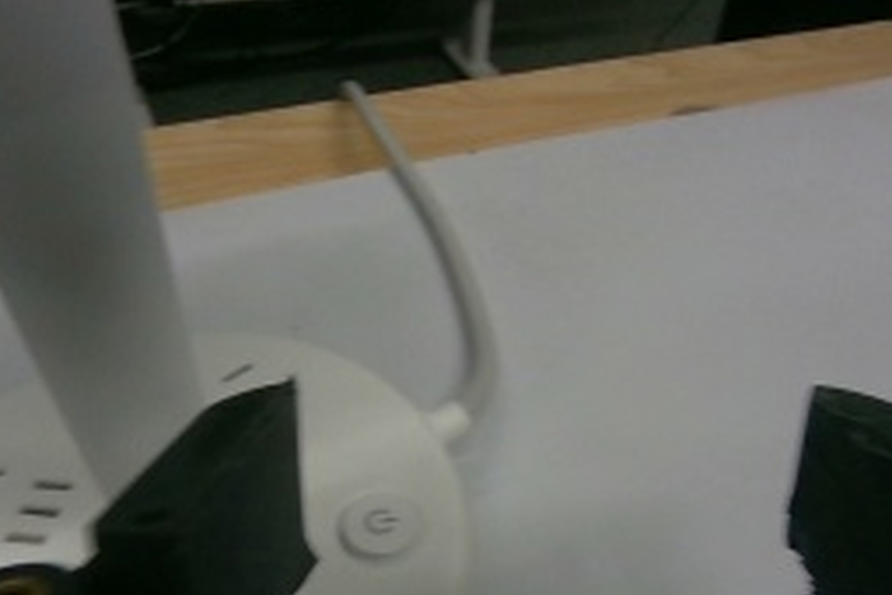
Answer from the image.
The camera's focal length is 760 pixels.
The depth of the power button is 16 cm.
